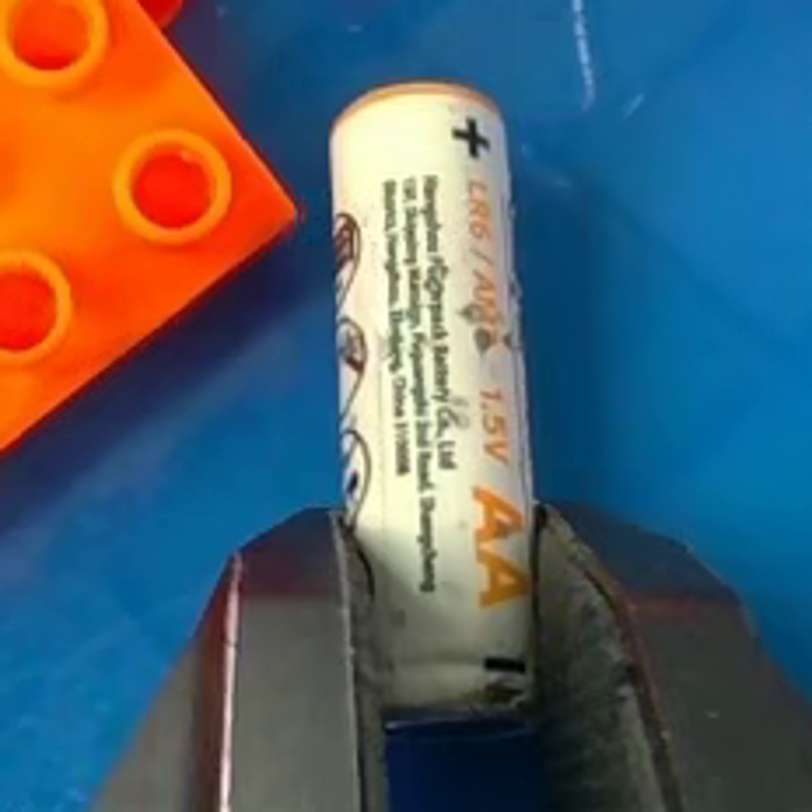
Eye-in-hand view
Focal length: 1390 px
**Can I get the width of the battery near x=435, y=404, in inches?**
0.5 inches

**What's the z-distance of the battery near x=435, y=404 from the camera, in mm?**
97 millimeters

